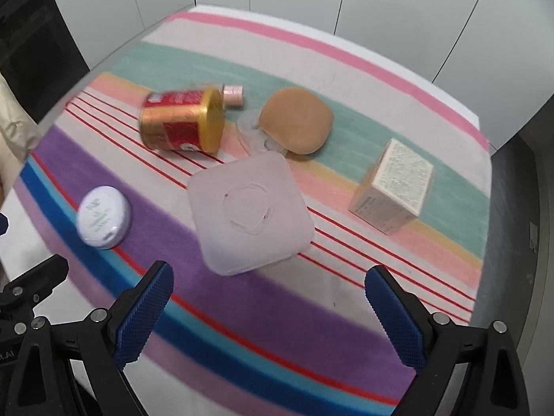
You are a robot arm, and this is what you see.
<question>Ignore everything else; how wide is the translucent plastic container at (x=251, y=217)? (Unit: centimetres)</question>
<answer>8.9 centimetres</answer>
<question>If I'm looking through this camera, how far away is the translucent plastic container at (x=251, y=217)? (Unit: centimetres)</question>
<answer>19.2 centimetres</answer>
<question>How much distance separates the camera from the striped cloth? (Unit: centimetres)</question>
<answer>14.9 centimetres</answer>
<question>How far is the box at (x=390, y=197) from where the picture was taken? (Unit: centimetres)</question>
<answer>14.8 centimetres</answer>
